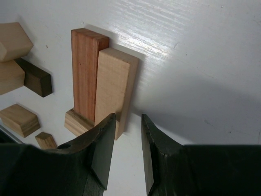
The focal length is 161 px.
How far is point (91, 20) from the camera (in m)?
0.133
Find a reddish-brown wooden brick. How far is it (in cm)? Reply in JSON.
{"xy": [84, 73], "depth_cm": 14.5}
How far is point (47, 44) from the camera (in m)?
0.173
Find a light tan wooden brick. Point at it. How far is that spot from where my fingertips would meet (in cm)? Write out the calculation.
Where the fingertips would meet: at (128, 117), depth ≈ 14.9 cm
Light tan wooden brick: at (114, 85), depth ≈ 13.4 cm
Ahead = object depth - fingertip depth = 13.4 - 14.9 = -1.5 cm
Right of the fingertips ≈ -1.1 cm
Down from the fingertips ≈ -2.8 cm
Straight-line distance = sqrt(ahead^2 + right^2 + down^2) = sqrt((-1.5)^2 + (-1.1)^2 + (-2.8)^2) = 3.4 cm
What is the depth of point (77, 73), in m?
0.149
